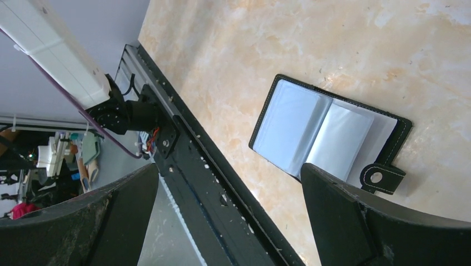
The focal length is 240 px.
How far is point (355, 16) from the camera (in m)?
0.24
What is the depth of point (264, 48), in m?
0.32
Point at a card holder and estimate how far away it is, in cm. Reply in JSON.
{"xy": [373, 148], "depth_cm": 21.2}
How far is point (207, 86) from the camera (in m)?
0.41
